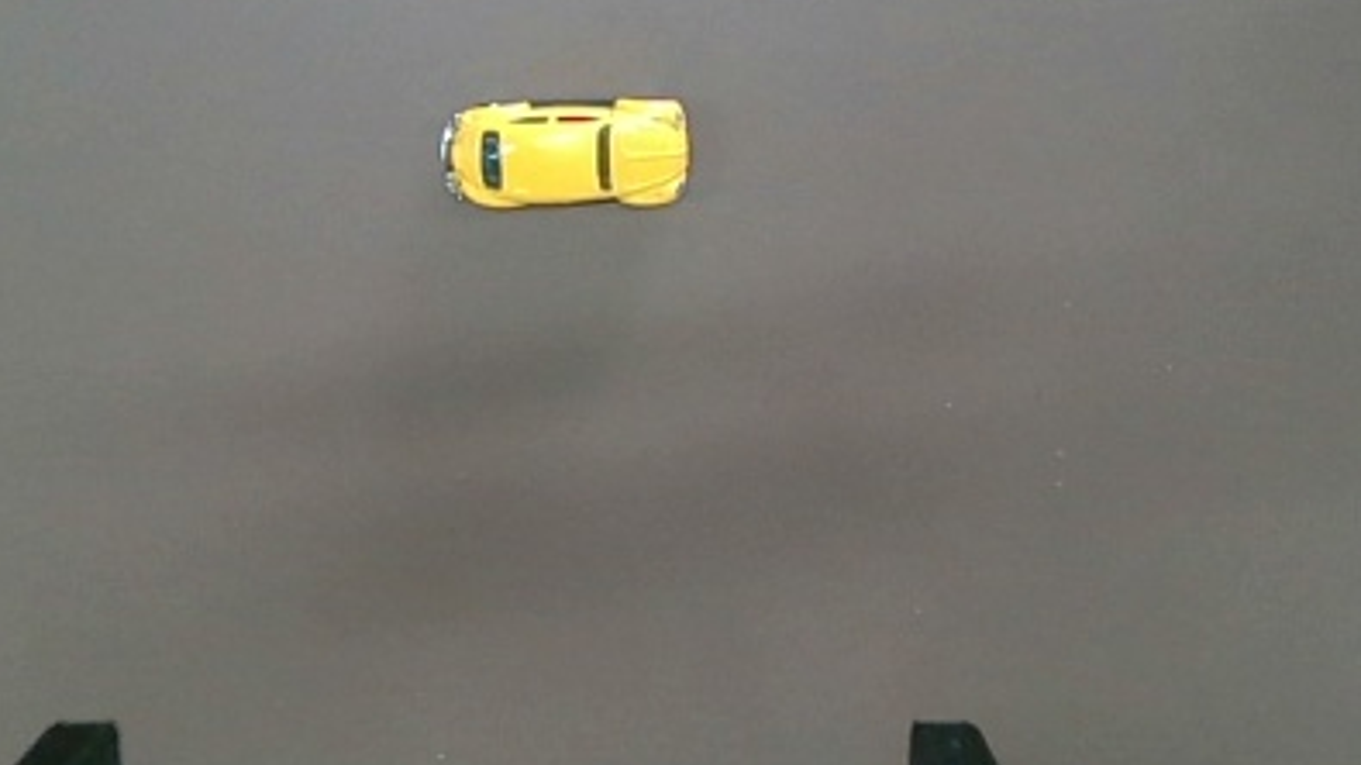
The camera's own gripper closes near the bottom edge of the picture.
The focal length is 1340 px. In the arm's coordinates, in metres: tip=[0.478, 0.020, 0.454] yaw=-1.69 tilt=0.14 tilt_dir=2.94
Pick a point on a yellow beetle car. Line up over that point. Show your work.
Yellow beetle car: pixel (542, 153)
Where the gripper would land: (589, 163)
Error right in the image ~ -0.021 m
Error up in the image ~ 0.005 m
Image right, in the arm's axes = (cos(yaw), sin(yaw)) = (cos(-1.69), sin(-1.69)) = (-0.119, -0.993)
Image up, in the arm's axes = (-sin(yaw), cos(yaw)) = (0.993, -0.119)
Move = error right * image right + error up * image up = -0.021 * (-0.119, -0.993) + 0.005 * (0.993, -0.119) = (0.007, 0.020) m
New position = tip + move = (0.478, 0.020) + (0.007, 0.020) = (0.485, 0.040) m
Length of the move = sqrt(0.007**2 + 0.020**2) = 0.021 m
Lined up to begin with (within 0.02 m)? 0.021 >= 0.02, so no
